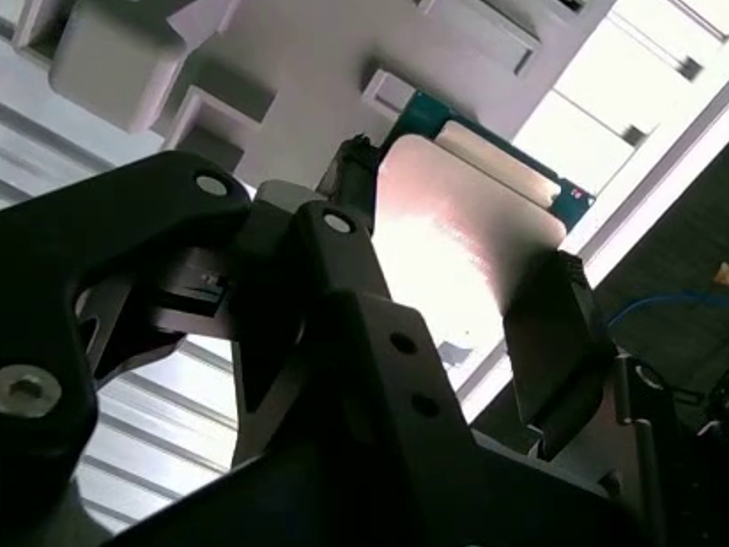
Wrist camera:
| distance from the cpu seen at (x=443, y=206) to the spot at (x=590, y=259) | 250 millimetres |
| the cpu seen at (x=443, y=206) observed depth | 149 millimetres |
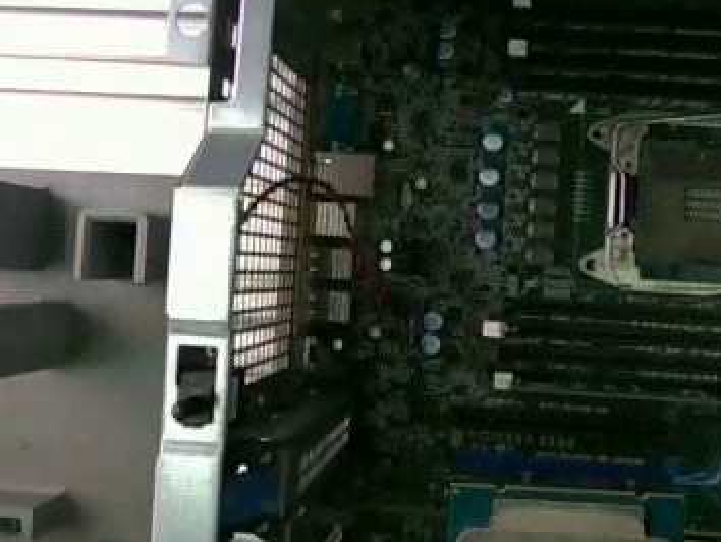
| distance from the spot at (x=597, y=243) to the spot at (x=701, y=68) | 85 millimetres |
| the spot at (x=624, y=3) observed depth | 325 millimetres |
